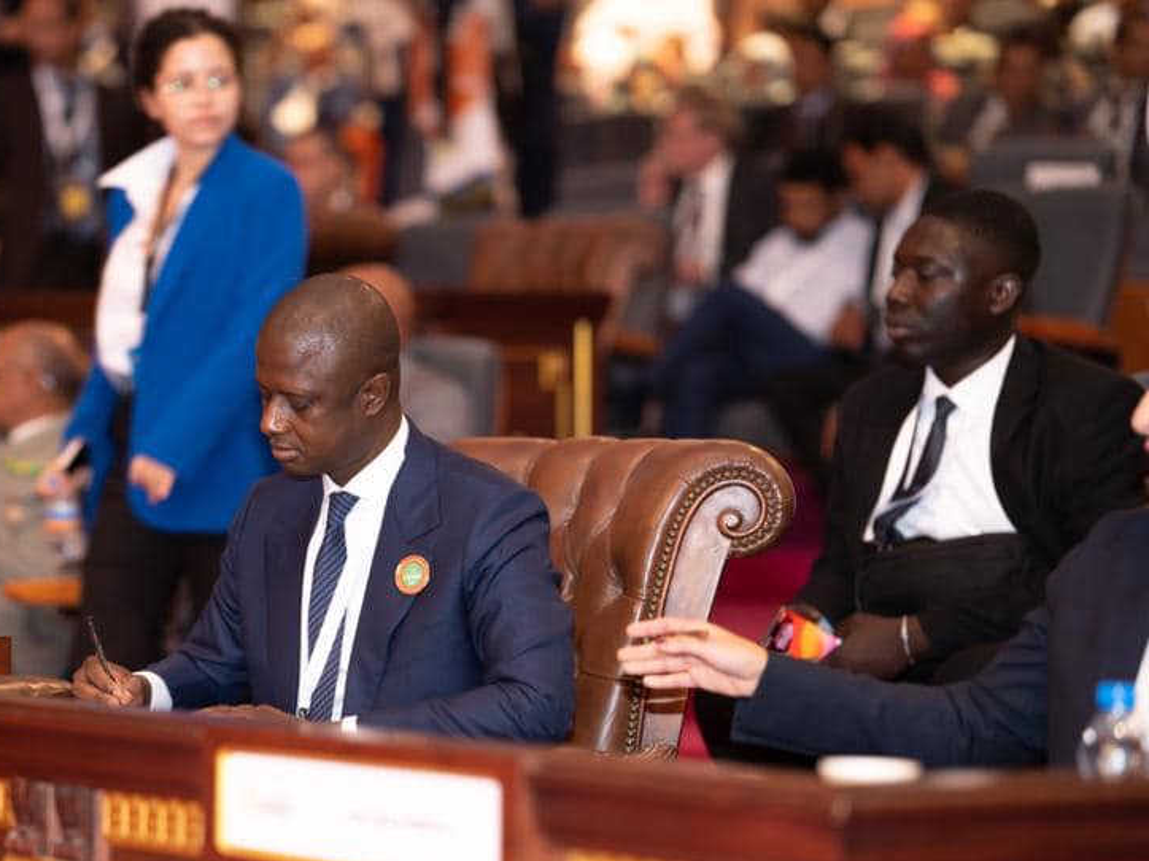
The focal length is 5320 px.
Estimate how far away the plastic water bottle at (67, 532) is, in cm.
1168.7
